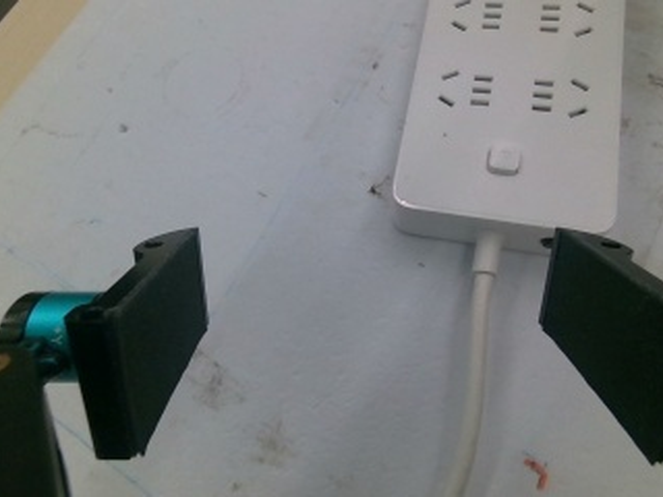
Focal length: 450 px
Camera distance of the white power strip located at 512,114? About 19 centimetres.
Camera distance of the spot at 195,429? About 20 centimetres.
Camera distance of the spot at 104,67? About 28 centimetres.
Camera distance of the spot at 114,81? About 28 centimetres.
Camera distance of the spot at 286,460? About 19 centimetres.
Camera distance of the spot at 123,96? About 27 centimetres.
